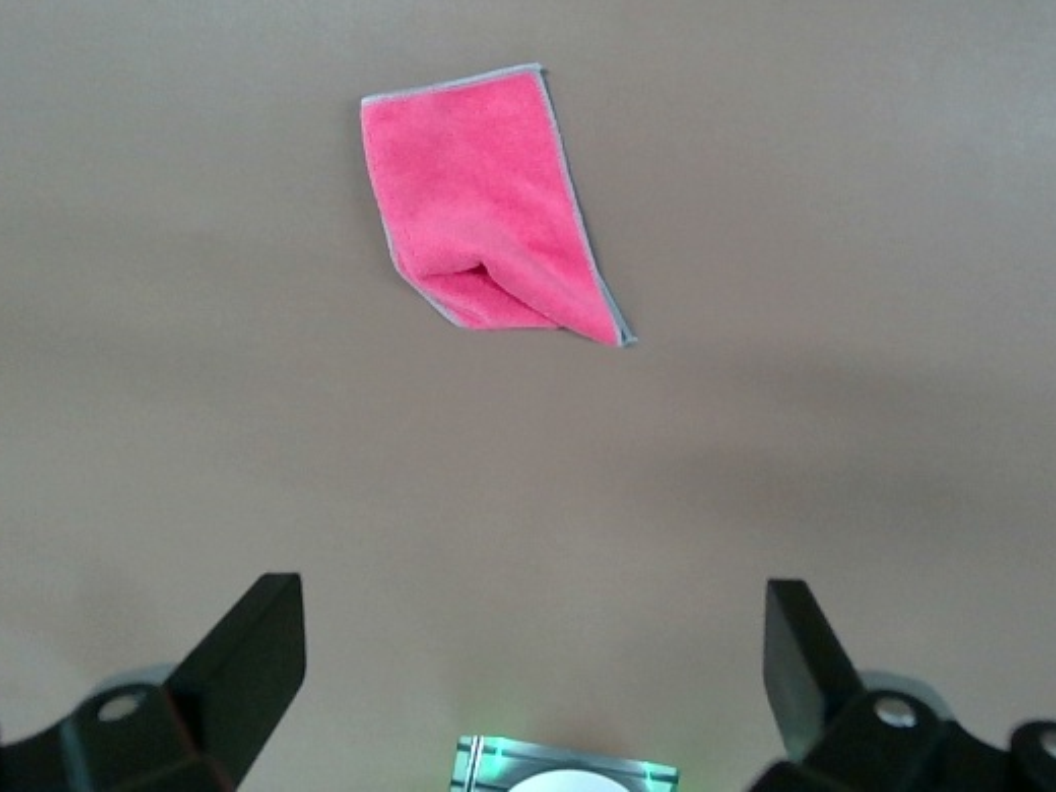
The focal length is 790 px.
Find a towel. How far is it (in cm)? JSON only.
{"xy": [488, 238], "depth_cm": 57.0}
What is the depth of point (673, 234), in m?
0.581
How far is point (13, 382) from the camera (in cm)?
60.2
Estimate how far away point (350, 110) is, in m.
0.560
